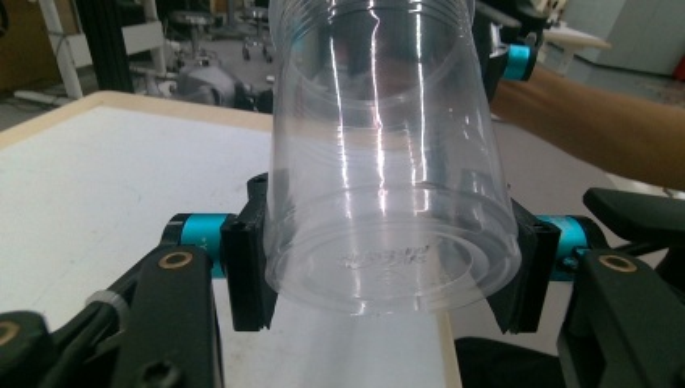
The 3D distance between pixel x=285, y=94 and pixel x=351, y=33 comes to 2 cm.
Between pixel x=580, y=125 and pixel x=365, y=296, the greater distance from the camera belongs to pixel x=580, y=125.
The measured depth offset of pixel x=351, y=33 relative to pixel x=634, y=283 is 2 cm.
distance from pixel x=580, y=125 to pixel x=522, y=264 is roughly 29 cm
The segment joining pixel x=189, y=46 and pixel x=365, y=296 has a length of 337 cm.
